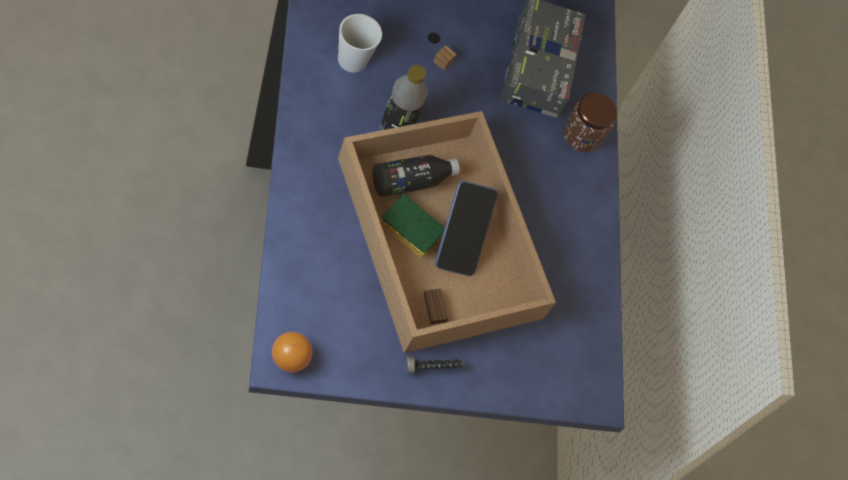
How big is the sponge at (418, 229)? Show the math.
True size ≈ 9.9 cm
Edge pixels: (390, 207), (434, 243)
Size in the image = √((434 - 390)² + (243 - 207)²) = 57 px
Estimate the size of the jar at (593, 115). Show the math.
True size ≈ 11.4 cm
Edge pixels: (573, 147), (607, 96)
Size in the image = √((607 - 573)² + (147 - 96)²) = 61 px
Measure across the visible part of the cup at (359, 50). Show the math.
True size ≈ 10.2 cm
Edge pixels: (358, 71), (361, 14)
Size in the image = √((361 - 358)² + (71 - 14)²) = 57 px
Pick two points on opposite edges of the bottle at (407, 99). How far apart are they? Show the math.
True size ≈ 5.7 cm
Edge pixels: (391, 94), (422, 105)
Size in the image = √((422 - 391)² + (105 - 94)²) = 33 px
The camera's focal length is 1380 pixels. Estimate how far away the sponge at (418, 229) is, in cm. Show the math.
Distance from the camera = focal length · true size / size in the image = 1380 · 9.9 / 57 = 239.7 cm
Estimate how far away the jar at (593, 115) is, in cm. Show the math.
Distance from the camera = focal length · true size / size in the image = 1380 · 11.4 / 61 = 257.9 cm
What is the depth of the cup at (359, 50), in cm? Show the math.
Distance from the camera = focal length · true size / size in the image = 1380 · 10.2 / 57 = 246.9 cm
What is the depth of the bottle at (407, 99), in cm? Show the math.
Distance from the camera = focal length · true size / size in the image = 1380 · 5.7 / 33 = 238.4 cm
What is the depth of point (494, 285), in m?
2.41
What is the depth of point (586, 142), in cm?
253.2
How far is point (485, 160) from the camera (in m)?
2.48
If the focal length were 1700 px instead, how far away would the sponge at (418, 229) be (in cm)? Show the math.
Distance from the camera = focal length · true size / size in the image = 1700 · 9.9 / 57 = 295.3 cm
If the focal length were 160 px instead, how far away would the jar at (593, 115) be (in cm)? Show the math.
Distance from the camera = focal length · true size / size in the image = 160 · 11.4 / 61 = 29.9 cm
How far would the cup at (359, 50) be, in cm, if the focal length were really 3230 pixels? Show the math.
Distance from the camera = focal length · true size / size in the image = 3230 · 10.2 / 57 = 578.0 cm
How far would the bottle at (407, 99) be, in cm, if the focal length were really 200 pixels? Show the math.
Distance from the camera = focal length · true size / size in the image = 200 · 5.7 / 33 = 34.5 cm
